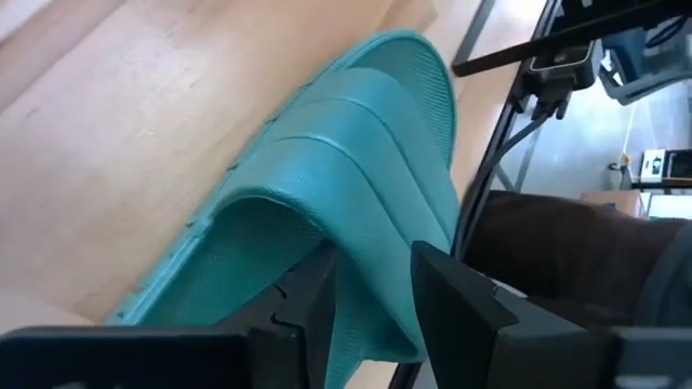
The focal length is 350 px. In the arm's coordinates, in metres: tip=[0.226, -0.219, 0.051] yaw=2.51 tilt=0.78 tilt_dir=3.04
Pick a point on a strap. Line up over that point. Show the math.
Strap: pixel (357, 177)
Spot straight below the gripper: (380, 258)
Gap right in the image ≈ -0.007 m
Gap up in the image ≈ 0.025 m
Image right, in the arm's axes = (cos(yaw), sin(yaw)) = (cos(2.51), sin(2.51)) = (-0.807, 0.590)
Image up, in the arm's axes = (-sin(yaw), cos(yaw)) = (-0.590, -0.807)
Move = gap right * image right + gap up * image up = -0.007 * (-0.807, 0.590) + 0.025 * (-0.590, -0.807) = (-0.009, -0.024) m
New position = tip + move = (0.226, -0.219) + (-0.009, -0.024) = (0.217, -0.243) m
Length of the move = sqrt((-0.009)^2 + (-0.024)^2) = 0.026 m
Already lined up (within 0.02 m)? 0.026 >= 0.02, so no
